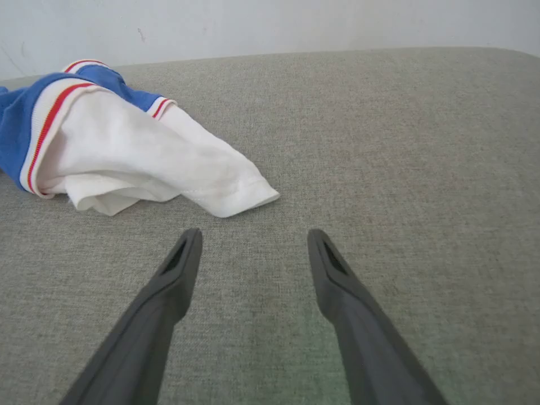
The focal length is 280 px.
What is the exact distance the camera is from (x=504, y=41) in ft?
1.434

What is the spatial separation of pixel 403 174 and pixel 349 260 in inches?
2.89

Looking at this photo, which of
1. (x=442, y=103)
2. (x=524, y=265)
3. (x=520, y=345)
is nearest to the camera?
(x=520, y=345)

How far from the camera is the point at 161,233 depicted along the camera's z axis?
149 millimetres

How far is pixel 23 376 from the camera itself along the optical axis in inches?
4.18

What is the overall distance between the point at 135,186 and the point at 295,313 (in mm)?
108

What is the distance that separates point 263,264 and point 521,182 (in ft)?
0.538

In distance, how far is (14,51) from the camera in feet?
1.547

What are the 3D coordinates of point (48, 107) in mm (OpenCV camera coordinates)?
(-121, -52, 147)

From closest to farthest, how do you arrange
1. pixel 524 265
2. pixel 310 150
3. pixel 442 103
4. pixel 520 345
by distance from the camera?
pixel 520 345
pixel 524 265
pixel 310 150
pixel 442 103

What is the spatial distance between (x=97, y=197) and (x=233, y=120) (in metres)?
0.116

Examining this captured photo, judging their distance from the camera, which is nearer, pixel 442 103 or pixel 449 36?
pixel 442 103

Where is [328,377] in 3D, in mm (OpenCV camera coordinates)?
(23, 70, 106)

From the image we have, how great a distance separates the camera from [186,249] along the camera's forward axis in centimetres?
9.2

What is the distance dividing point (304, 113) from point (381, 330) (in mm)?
189

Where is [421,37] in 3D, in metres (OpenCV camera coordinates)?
(0.229, -0.250, 0.442)

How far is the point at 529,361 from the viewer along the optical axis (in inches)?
4.19

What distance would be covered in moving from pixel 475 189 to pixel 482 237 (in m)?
0.036

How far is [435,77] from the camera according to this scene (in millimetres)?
269

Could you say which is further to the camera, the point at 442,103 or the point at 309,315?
the point at 442,103

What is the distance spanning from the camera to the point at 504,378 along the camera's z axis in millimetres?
103

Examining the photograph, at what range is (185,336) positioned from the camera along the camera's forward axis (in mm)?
116

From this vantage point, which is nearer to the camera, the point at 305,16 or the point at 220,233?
the point at 220,233
